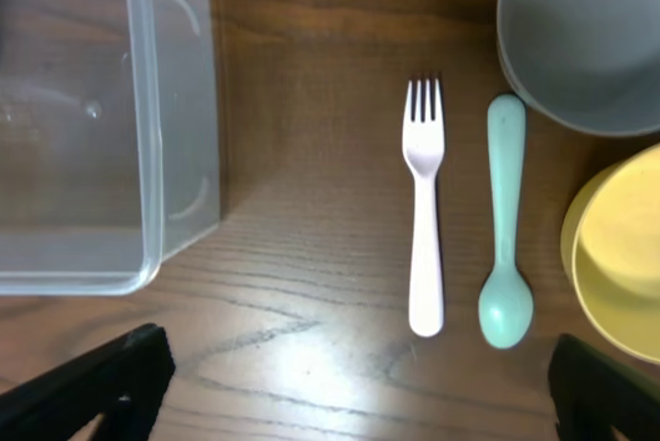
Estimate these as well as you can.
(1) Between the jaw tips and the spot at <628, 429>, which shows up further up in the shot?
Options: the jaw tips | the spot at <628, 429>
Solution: the jaw tips
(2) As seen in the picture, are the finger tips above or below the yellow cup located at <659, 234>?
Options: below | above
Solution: below
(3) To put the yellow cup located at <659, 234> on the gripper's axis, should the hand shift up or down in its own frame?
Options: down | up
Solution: down
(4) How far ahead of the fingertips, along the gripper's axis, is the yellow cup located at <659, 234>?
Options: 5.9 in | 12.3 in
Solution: 5.9 in
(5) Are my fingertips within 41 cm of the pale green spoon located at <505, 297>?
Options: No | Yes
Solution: Yes
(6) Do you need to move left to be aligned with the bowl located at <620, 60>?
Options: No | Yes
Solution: No
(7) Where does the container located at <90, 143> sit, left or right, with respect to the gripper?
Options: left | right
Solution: left
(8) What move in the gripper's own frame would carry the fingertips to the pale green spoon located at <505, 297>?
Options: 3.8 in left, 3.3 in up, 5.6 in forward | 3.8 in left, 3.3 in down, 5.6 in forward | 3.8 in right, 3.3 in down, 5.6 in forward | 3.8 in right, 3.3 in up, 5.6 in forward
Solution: 3.8 in right, 3.3 in down, 5.6 in forward
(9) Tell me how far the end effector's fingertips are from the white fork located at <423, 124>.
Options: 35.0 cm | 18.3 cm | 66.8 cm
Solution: 18.3 cm
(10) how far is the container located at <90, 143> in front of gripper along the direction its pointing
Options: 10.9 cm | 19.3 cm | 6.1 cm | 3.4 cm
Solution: 19.3 cm
